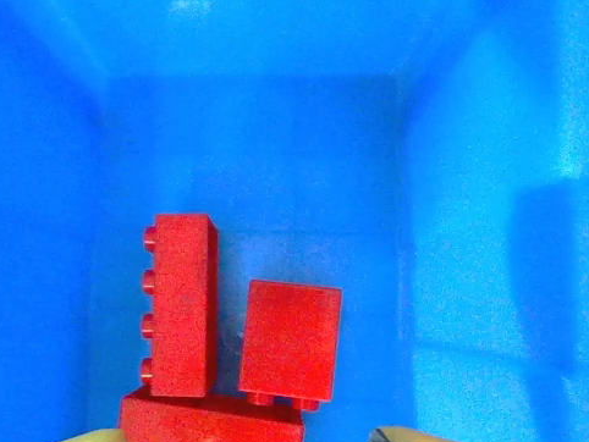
What is the depth value of the blue bin in inches? Digits only.
7.7
What is the depth value of the red lego brick @ [291, 330] in inches? Digits only.
6.4
In the real world, how wide is the red lego brick @ [291, 330] in inches? Digits only.
1.2
